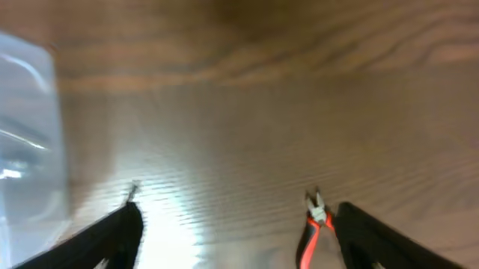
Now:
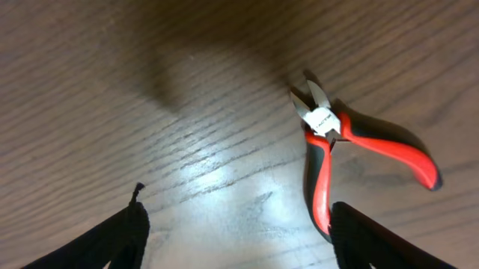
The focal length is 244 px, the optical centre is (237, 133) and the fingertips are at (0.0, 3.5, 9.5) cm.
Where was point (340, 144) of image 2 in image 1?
[322, 228]
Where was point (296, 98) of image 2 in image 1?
[309, 199]
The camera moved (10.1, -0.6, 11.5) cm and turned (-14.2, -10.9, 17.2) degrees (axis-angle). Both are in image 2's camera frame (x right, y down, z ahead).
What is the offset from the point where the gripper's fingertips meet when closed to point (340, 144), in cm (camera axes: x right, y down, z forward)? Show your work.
Match in image 1: (322, 228)
Lens distortion: small
Without the rotation = (322, 228) rotated by (14.2, 10.9, -17.2) degrees = (389, 133)
Parallax in x = 389 - 340 = 49 px
Pixels from centre = 389 - 237 = 152 px
Depth = (focal length * move right - pixels from centre * move ahead) / parallax = (244 * 10.1 - 152 * 11.5) / 49 = (2464.4 - 1748) / 49 = 716.4 / 49 = 14.6 cm
Right of the camera = (x - centre x) * depth / focal length = (340 - 237) * 14.6 / 244 = 6.2 cm
Down from the camera = (y - centre y) * depth / focal length = (144 - 133) * 14.6 / 244 = 0.7 cm
Offset = (right, down, depth) - fingertips = (6.2, 0.7, 14.6) - (0.0, 3.5, 9.5) = (6.2, -2.8, 5.1) cm
If I closed now, would that point be between the fingertips? no
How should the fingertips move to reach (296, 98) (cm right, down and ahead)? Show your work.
Match in image 1: (309, 199)
Lens distortion: small
Without the rotation = (309, 199) rotated by (14.2, 10.9, -17.2) degrees = (369, 108)
Parallax in x = 369 - 296 = 73 px
Pixels from centre = 369 - 237 = 132 px
Depth = (focal length * move right - pixels from centre * move ahead) / parallax = (244 * 10.1 - 132 * 11.5) / 73 = (2464.4 - 1518) / 73 = 946.4 / 73 = 13.0 cm
Right of the camera = (x - centre x) * depth / focal length = (296 - 237) * 13.0 / 244 = 3.1 cm
Down from the camera = (y - centre y) * depth / focal length = (98 - 133) * 13.0 / 244 = -1.9 cm
Offset = (right, down, depth) - fingertips = (3.1, -1.9, 13.0) - (0.0, 3.5, 9.5) = (3.1, -5.4, 3.5) cm
If I closed now, would that point be between the fingertips? no
